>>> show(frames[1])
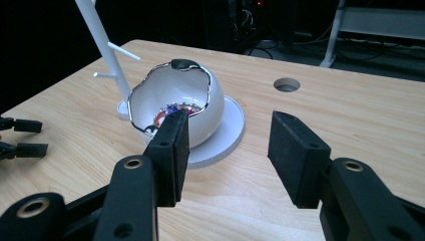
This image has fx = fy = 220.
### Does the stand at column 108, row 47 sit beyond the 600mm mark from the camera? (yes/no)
no

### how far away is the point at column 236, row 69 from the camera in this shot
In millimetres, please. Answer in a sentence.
In this image, the depth of the point at column 236, row 69 is roughly 493mm.

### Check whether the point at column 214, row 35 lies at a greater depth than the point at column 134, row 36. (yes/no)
yes

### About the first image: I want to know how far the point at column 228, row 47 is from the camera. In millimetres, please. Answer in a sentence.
In camera coordinates, the point at column 228, row 47 has a depth of 1681mm.

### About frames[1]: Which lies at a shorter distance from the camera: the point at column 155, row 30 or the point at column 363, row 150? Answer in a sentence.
Between the point at column 155, row 30 and the point at column 363, row 150, the one closer to the camera is the point at column 363, row 150.

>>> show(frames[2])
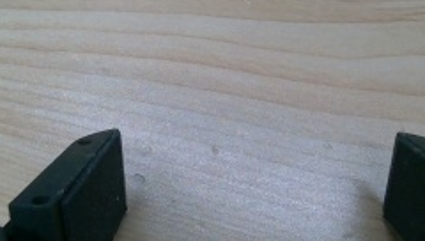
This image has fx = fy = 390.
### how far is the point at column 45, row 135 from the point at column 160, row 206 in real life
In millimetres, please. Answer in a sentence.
The point at column 45, row 135 lies at a distance from the point at column 160, row 206 of about 42mm.

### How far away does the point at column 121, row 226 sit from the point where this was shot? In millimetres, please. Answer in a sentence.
The depth of the point at column 121, row 226 is 103mm.

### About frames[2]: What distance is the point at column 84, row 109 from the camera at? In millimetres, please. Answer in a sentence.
The depth of the point at column 84, row 109 is 121mm.

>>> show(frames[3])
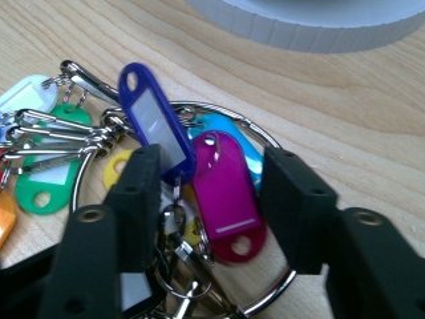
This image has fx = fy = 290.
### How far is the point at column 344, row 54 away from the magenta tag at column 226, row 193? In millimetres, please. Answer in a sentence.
The real-world distance between the point at column 344, row 54 and the magenta tag at column 226, row 193 is approximately 100mm.

